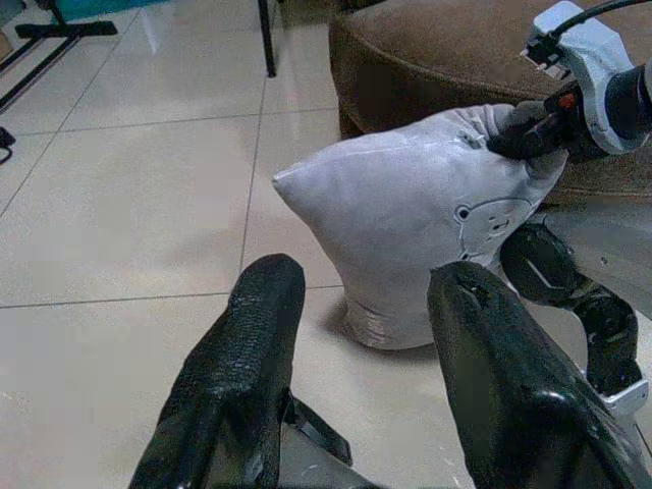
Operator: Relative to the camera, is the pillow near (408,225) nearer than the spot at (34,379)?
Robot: Yes
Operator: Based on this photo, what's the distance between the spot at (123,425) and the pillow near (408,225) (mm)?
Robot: 521
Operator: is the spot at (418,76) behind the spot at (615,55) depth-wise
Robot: Yes
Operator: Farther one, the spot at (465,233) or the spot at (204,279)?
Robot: spot at (204,279)
